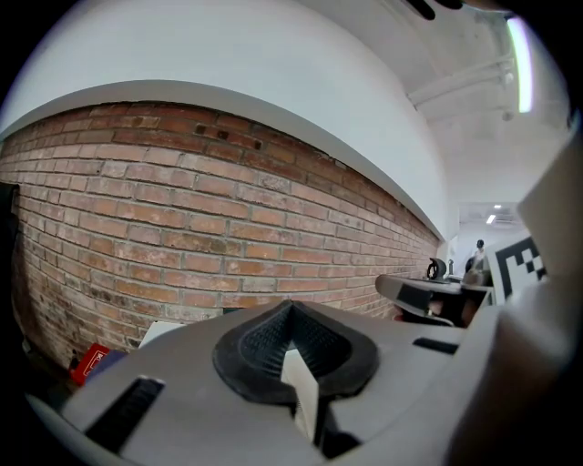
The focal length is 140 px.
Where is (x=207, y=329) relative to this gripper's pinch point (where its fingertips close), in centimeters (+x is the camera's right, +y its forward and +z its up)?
(-5.3, -5.2, 0.1)

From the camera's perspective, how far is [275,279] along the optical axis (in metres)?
0.466

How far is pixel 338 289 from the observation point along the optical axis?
0.604 meters

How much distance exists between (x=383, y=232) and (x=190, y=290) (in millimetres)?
974

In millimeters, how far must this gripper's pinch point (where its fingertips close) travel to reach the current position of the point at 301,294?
451

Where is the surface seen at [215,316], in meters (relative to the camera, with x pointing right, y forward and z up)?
(-0.251, 0.378, -0.277)

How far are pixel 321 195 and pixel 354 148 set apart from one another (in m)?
0.215

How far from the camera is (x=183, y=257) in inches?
13.30

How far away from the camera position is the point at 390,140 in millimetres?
533

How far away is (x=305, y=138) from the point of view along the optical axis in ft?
1.384

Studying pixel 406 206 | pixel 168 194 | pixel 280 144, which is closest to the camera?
pixel 168 194

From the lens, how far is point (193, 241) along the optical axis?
0.350m

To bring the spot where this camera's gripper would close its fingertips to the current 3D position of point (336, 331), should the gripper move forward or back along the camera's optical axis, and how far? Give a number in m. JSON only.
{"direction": "back", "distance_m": 0.048}

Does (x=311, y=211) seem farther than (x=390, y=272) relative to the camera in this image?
No

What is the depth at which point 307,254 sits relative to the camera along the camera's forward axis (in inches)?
20.41

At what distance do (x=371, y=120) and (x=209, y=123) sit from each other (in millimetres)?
651

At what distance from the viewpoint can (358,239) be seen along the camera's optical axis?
2.127 feet

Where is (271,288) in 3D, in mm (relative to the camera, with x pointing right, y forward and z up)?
(-70, 461, -199)

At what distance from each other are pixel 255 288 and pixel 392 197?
97.4 cm

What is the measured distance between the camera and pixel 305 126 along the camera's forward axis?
1.178 ft

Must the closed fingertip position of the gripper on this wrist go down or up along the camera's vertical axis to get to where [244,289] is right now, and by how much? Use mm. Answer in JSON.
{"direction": "down", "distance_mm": 136}

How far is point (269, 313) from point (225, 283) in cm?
37.9

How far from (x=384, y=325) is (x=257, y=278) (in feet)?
1.396

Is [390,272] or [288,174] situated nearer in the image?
[288,174]

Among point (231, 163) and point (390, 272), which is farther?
point (390, 272)

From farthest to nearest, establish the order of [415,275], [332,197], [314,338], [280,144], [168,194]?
[415,275] → [332,197] → [280,144] → [168,194] → [314,338]

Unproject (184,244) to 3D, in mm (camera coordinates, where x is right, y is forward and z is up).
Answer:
(-310, 339, -34)
